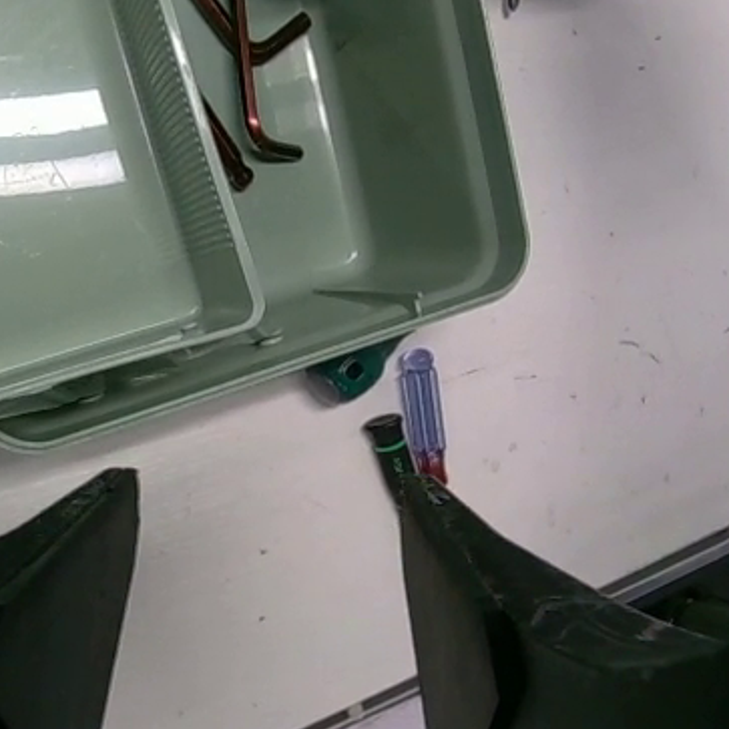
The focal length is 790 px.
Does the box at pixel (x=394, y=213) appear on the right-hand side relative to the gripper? yes
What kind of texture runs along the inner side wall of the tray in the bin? Fine parallel ridges
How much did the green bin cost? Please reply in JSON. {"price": null, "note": "The photo doesn't show what the bin cost."}
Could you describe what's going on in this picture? A green plastic bin with a smaller tray section sits on a white surface, and some bent, dark reddish metal pieces lie inside it. Next to the bin are a translucent purple-blue handle, a black handle with a green band, and a dark green object partly hidden by the bin's edge. Two dark gripper fingers reach in from the bottom of the view.
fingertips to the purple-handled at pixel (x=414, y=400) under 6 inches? no
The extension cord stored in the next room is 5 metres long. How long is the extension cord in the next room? The extension cord is 5 metres long.
